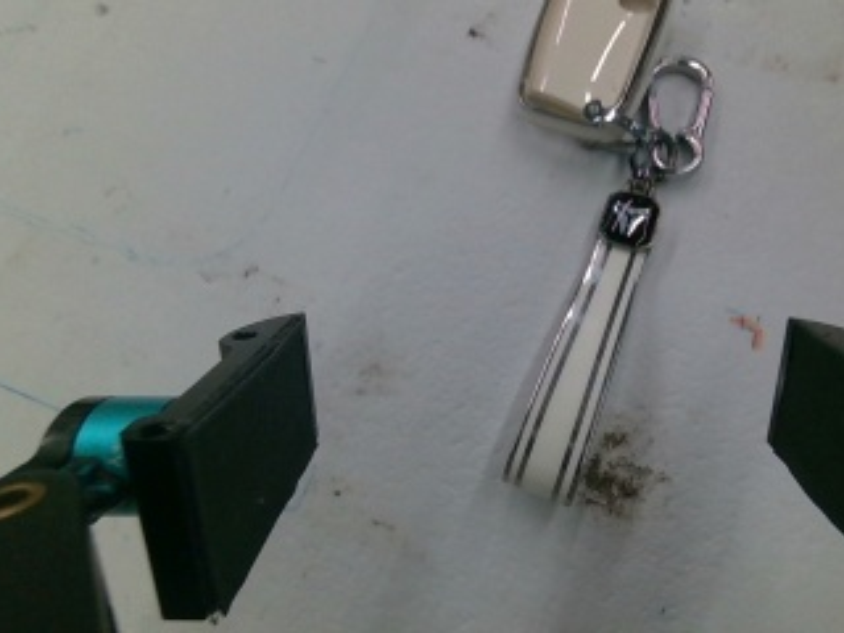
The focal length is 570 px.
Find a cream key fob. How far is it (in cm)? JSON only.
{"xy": [600, 35], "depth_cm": 18.3}
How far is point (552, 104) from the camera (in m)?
0.175
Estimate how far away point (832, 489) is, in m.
0.087
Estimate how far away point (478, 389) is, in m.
0.164
